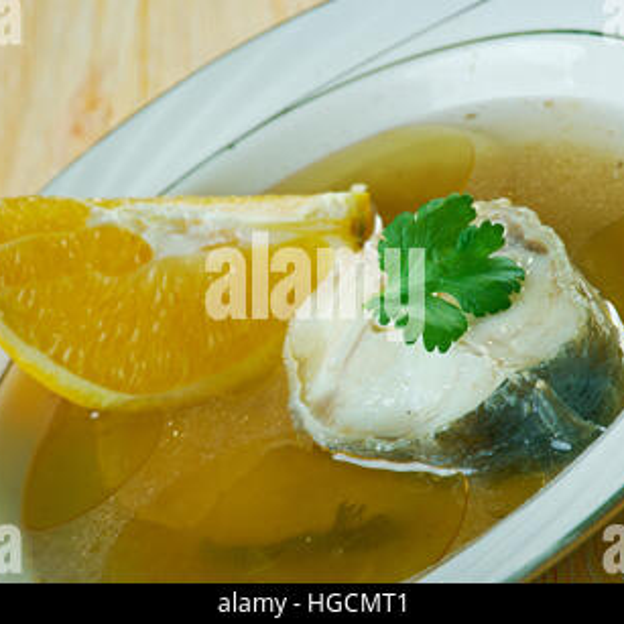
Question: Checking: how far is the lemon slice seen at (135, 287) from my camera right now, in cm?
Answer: The distance between the lens and the lemon slice seen at (135, 287) is 30.0cm.

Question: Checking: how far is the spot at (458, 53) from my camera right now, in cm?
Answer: The distance between the lens and the spot at (458, 53) is 32.2cm.

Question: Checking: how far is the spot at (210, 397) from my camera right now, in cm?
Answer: The distance between the lens and the spot at (210, 397) is 30.0cm.

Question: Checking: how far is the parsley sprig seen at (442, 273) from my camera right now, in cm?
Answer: The distance between the lens and the parsley sprig seen at (442, 273) is 26.8cm.

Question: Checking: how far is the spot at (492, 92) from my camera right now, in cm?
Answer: The distance between the lens and the spot at (492, 92) is 32.3cm.

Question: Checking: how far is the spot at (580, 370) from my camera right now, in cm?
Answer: The distance between the lens and the spot at (580, 370) is 26.4cm.

